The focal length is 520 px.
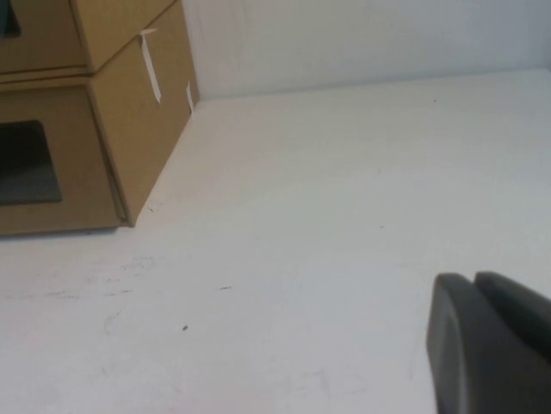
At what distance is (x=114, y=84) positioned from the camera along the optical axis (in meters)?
0.479

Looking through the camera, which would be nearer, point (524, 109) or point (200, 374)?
point (200, 374)

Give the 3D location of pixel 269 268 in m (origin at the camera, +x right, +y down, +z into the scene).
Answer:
(0.001, 0.041, 0.421)

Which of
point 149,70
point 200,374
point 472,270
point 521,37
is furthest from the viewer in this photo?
point 521,37

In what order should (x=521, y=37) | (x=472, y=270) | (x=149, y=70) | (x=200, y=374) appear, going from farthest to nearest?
(x=521, y=37)
(x=149, y=70)
(x=472, y=270)
(x=200, y=374)

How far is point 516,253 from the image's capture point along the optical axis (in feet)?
1.336

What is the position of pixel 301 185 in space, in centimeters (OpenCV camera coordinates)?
(3.5, -3.5, 53.9)

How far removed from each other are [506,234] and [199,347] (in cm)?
26.5

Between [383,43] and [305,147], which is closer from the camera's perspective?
[305,147]

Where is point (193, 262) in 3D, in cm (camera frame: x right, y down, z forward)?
(-6.3, 3.7, 43.8)

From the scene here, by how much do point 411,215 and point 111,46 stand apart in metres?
0.310

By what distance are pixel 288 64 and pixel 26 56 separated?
0.442 metres

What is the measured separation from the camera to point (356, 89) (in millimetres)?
784

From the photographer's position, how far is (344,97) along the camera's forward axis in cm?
76.2

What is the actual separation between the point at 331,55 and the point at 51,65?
46.2 cm

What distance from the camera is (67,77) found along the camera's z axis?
1.404 ft

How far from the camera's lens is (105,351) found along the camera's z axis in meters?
0.359

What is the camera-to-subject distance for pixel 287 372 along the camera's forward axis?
32.6cm

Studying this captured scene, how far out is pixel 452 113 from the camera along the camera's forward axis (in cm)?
66.9

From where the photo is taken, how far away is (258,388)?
0.318 metres

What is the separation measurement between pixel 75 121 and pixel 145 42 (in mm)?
163

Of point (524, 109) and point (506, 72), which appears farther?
point (506, 72)

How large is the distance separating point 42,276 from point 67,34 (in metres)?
0.199
